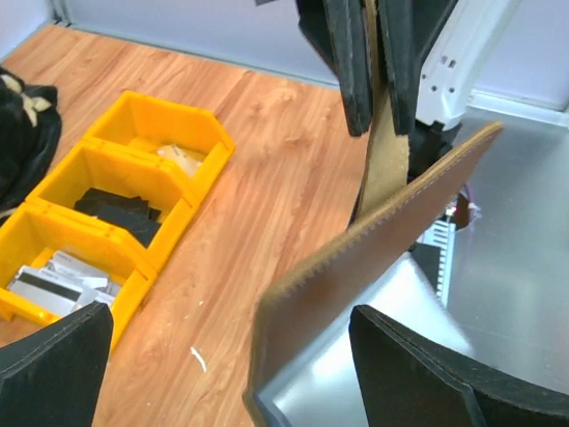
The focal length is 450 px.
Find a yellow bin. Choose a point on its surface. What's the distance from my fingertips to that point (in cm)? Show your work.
Where the fingertips would meet: pixel (224, 309), depth: about 14.9 cm
Yellow bin: pixel (143, 123), depth: about 68.9 cm
Ahead = object depth - fingertip depth = 68.9 - 14.9 = 54.0 cm
Right of the fingertips: about -12.7 cm
Down from the fingertips: about -21.8 cm
Straight-line distance = sqrt(ahead^2 + right^2 + down^2) = sqrt(54.0^2 + (-12.7)^2 + (-21.8)^2) = 59.6 cm
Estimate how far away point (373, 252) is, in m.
0.141
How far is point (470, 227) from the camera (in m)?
0.614
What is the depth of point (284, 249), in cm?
59.3
